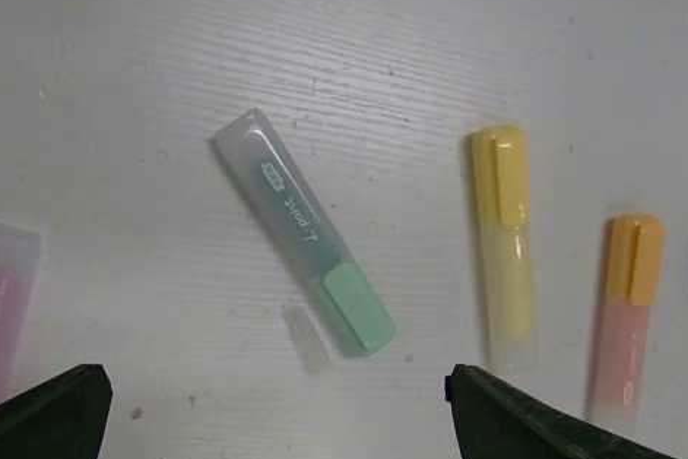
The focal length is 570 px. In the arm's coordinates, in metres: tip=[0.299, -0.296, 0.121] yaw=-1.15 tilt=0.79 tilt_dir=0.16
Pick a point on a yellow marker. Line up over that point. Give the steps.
Yellow marker: pixel (498, 148)
Where the gripper would land: (228, 319)
Gap right in the image ≈ 0.120 m
Gap up in the image ≈ 0.073 m
Image right, in the arm's axes = (cos(yaw), sin(yaw)) = (cos(-1.15), sin(-1.15)) = (0.408, -0.913)
Image up, in the arm's axes = (-sin(yaw), cos(yaw)) = (0.913, 0.408)
Move = gap right × image right + gap up × image up = 0.120 × (0.408, -0.913) + 0.073 × (0.913, 0.408) = (0.116, -0.080) m
Target = tip + move = (0.299, -0.296) + (0.116, -0.080) = (0.415, -0.376) m
Distance to move = √(0.116² + (-0.080)²) = 0.141 m
Already lined up (within 0.02 m)? 0.141 ≥ 0.02, so no
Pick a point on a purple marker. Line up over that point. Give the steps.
Purple marker: pixel (6, 253)
Where the gripper would land: (228, 319)
Gap right in the image ≈ -0.086 m
Gap up in the image ≈ 0.030 m
Image right, in the arm's axes = (cos(yaw), sin(yaw)) = (cos(-1.15), sin(-1.15)) = (0.408, -0.913)
Image up, in the arm's axes = (-sin(yaw), cos(yaw)) = (0.913, 0.408)
Move = gap right × image right + gap up × image up = -0.086 × (0.408, -0.913) + 0.030 × (0.913, 0.408) = (-0.008, 0.091) m
Target = tip + move = (0.299, -0.296) + (-0.008, 0.091) = (0.291, -0.205) m
Distance to move = √((-0.008)² + 0.091²) = 0.091 m
Already lined up (within 0.02 m)? 0.091 ≥ 0.02, so no
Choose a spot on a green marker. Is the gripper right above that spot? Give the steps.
Green marker: pixel (249, 145)
Where the gripper would land: (228, 319)
Gap right in the image ≈ 0.009 m
Gap up in the image ≈ 0.073 m
Image right, in the arm's axes = (cos(yaw), sin(yaw)) = (cos(-1.15), sin(-1.15)) = (0.408, -0.913)
Image up, in the arm's axes = (-sin(yaw), cos(yaw)) = (0.913, 0.408)
Move = gap right × image right + gap up × image up = 0.009 × (0.408, -0.913) + 0.073 × (0.913, 0.408) = (0.070, 0.022) m
Target = tip + move = (0.299, -0.296) + (0.070, 0.022) = (0.369, -0.274) m
Distance to move = √(0.070² + 0.022²) = 0.073 m
Lined up (within 0.02 m)? 0.073 ≥ 0.02, so no
